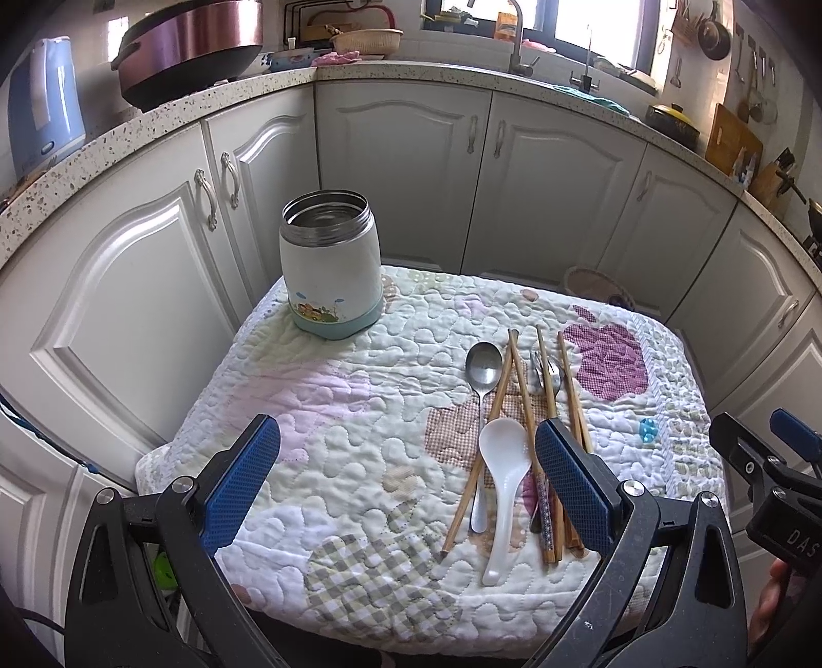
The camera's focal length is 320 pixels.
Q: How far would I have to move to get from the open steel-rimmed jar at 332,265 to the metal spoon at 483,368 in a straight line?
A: Best guess: 0.173 meters.
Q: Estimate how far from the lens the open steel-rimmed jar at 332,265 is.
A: Maybe 0.264 meters.
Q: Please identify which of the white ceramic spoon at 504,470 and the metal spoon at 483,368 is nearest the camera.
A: the white ceramic spoon
